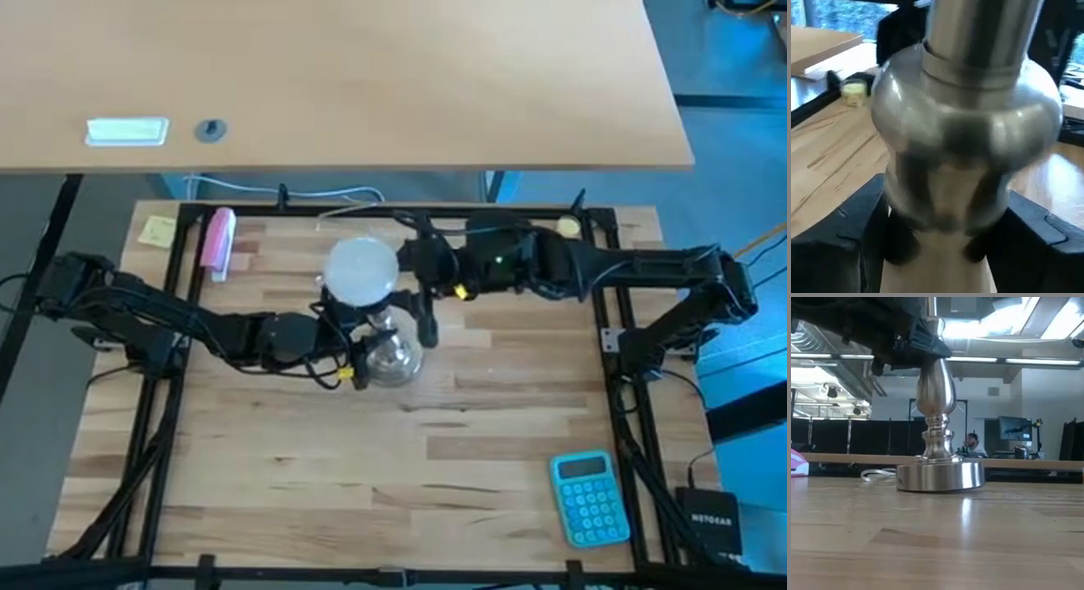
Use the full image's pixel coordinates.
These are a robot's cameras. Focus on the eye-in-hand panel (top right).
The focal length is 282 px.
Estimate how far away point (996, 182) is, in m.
0.062
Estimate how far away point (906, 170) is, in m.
0.066
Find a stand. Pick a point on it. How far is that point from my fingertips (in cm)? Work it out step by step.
Where the fingertips would meet: at (927, 189), depth ≈ 11.0 cm
Stand: at (968, 146), depth ≈ 5.6 cm
Forward = object depth − fingertip depth = 5.6 − 11.0 = -5.4 cm
Right of the fingertips ≈ 0.3 cm
Down from the fingertips ≈ -1.8 cm
Total distance = √(forward² + right² + down²) = √((-5.4)² + 0.3² + (-1.8)²) = 5.7 cm
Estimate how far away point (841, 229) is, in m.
0.064
